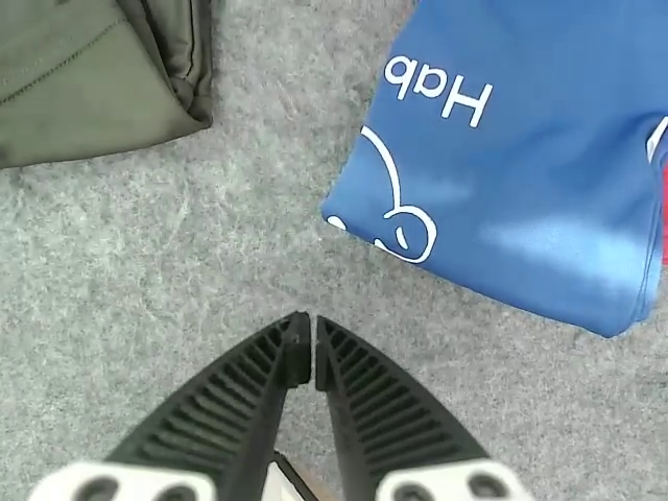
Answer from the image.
Distance, the point at (188, 85) to the blue shirt at (521, 136)?
16.9 cm
Would the blue shirt at (521, 136) be more than 50 cm from the camera in this shot?
Nope
At what distance from the camera does the point at (500, 247) appear?
21.2 cm
Please tell me the depth of the point at (33, 359) as seen from the camera.
24.8 cm
